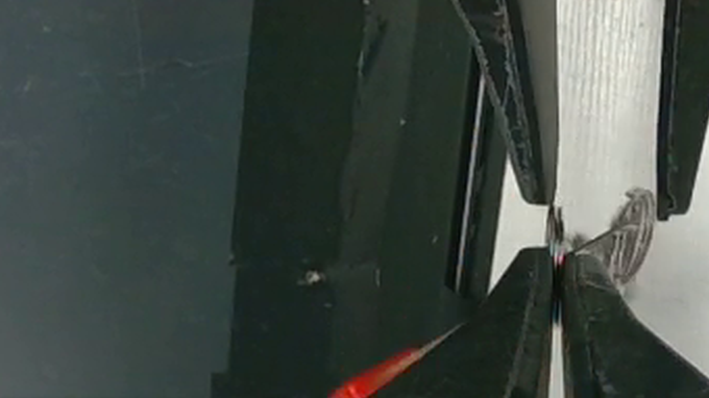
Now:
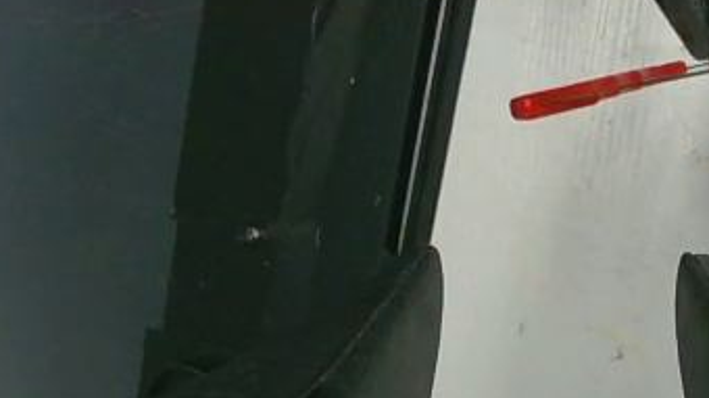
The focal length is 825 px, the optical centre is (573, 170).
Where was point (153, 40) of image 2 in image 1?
[199, 89]
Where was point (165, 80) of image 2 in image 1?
[215, 128]
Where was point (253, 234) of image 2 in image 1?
[313, 277]
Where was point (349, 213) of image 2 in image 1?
[407, 253]
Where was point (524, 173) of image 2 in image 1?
[581, 208]
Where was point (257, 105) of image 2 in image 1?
[308, 150]
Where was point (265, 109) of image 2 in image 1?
[317, 153]
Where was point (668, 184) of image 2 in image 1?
out of view
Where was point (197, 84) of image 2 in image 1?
[246, 131]
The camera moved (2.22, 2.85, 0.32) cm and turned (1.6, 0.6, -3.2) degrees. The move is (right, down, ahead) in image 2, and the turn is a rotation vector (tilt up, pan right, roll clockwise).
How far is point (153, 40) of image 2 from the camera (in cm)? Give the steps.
In image 1: (199, 89)
Lens distortion: small
With the camera's turn undone = (199, 89) rotated by (-1.6, -0.6, 3.2) degrees = (194, 91)
Parallax in y = 91 − 40 = 51 px
Pixels from centre = 91 − 170 = -79 px
Depth = (focal length × move down − pixels from centre × move ahead) / parallax = (825 × 2.85 − (-79) × 0.32) / 51 = (2351.25 − (-25.28)) / 51 = 2376.53 / 51 = 46.6 cm
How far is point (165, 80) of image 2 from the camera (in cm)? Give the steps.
In image 1: (215, 128)
Lens distortion: small
With the camera's turn undone = (215, 128) rotated by (-1.6, -0.6, 3.2) degrees = (207, 131)
Parallax in y = 131 − 80 = 51 px
Pixels from centre = 131 − 170 = -39 px
Depth = (focal length × move down − pixels from centre × move ahead) / parallax = (825 × 2.85 − (-39) × 0.32) / 51 = (2351.25 − (-12.48)) / 51 = 2363.73 / 51 = 46.3 cm
